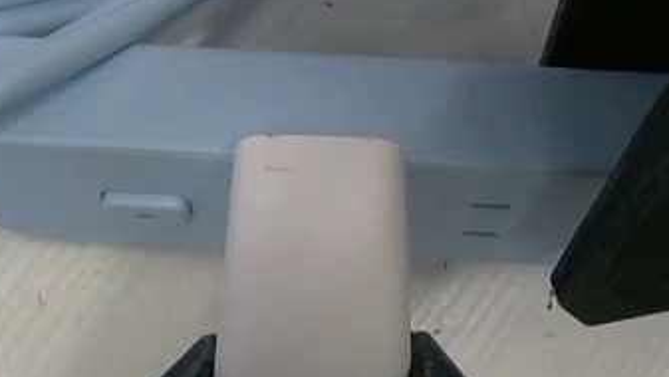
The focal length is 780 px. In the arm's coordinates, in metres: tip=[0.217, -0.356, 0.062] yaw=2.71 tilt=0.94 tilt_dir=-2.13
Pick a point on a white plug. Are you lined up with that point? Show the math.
White plug: at (308, 302)
Going straight down, the gripper lands at: (321, 344)
Error right in the picture ≈ -0.004 m
Error up in the picture ≈ 0.009 m
Picture right, in the arm's axes = (cos(yaw), sin(yaw)) = (cos(2.71), sin(2.71)) = (-0.908, 0.418)
Picture up, in the arm's axes = (-sin(yaw), cos(yaw)) = (-0.418, -0.908)
Move = error right · picture right + error up · picture up = -0.004 · (-0.908, 0.418) + 0.009 · (-0.418, -0.908) = (0.000, -0.010) m
New position = tip + move = (0.217, -0.356) + (0.000, -0.010) = (0.217, -0.366) m
Length of the move = √(0.000² + (-0.010)²) = 0.010 m
Lined up (within 0.02 m)? 0.010 < 0.02, so yes
